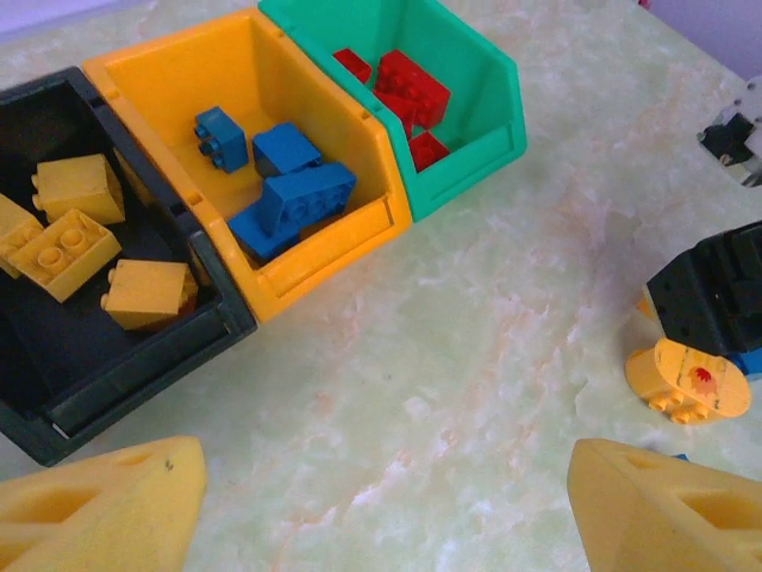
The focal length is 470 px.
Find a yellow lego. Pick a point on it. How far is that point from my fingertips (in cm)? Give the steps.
Where the fingertips would meet: at (386, 432), depth ≈ 9.5 cm
Yellow lego: at (75, 247), depth ≈ 27.3 cm
Ahead = object depth − fingertip depth = 27.3 − 9.5 = 17.8 cm
Right of the fingertips ≈ -18.1 cm
Down from the fingertips ≈ -5.2 cm
Total distance = √(ahead² + right² + down²) = √(17.8² + (-18.1)² + (-5.2)²) = 25.9 cm
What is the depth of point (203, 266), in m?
0.24
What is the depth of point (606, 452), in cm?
8.2
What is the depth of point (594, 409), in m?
0.30
